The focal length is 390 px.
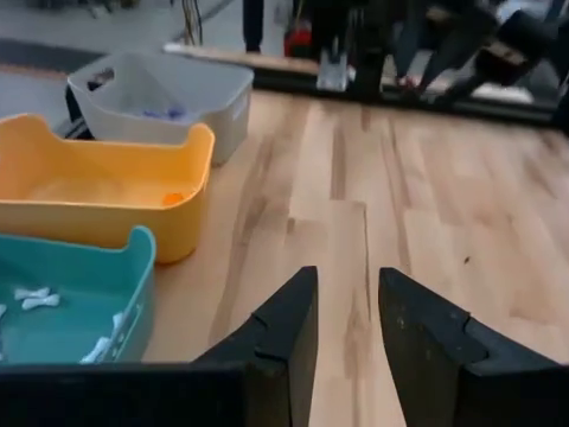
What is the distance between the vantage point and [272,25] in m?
3.06

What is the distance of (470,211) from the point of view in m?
0.45

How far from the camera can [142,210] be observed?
29.9 centimetres

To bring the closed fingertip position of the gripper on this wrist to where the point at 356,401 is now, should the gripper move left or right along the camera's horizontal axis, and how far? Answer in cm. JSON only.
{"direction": "right", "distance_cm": 3.3}

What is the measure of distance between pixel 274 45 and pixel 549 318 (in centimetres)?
291.8

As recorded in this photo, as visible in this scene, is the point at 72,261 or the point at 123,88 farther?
the point at 123,88

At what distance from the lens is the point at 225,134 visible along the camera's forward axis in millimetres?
473

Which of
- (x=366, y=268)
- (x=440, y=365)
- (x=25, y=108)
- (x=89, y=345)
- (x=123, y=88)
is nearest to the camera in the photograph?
(x=440, y=365)

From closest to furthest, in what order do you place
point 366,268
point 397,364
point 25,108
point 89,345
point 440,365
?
point 440,365, point 397,364, point 89,345, point 366,268, point 25,108

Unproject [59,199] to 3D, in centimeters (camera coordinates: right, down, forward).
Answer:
(-23.2, -1.4, 41.6)

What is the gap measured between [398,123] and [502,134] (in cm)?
17.8

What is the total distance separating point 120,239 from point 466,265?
1.074 ft

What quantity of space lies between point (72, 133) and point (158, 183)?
15.1 cm

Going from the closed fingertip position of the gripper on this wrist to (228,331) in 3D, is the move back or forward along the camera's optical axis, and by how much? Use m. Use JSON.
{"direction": "forward", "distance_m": 0.205}

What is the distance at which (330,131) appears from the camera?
1.914ft

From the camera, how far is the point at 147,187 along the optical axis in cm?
43.9

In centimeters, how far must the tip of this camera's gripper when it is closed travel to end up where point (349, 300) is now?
24.4

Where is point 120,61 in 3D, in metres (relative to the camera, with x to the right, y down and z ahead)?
(-0.224, -0.209, 0.546)

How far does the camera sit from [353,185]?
47.7cm

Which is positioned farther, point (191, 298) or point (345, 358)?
point (191, 298)

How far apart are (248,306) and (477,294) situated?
0.708ft

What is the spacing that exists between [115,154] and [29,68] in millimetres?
2921

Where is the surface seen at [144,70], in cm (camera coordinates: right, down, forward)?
(-20.0, -20.4, 56.7)

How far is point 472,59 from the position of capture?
1.063 feet

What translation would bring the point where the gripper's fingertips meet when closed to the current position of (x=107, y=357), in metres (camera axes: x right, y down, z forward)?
(-0.115, 0.058, 0.107)

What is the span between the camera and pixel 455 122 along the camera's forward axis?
25.05 inches

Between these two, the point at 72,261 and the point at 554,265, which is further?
the point at 554,265
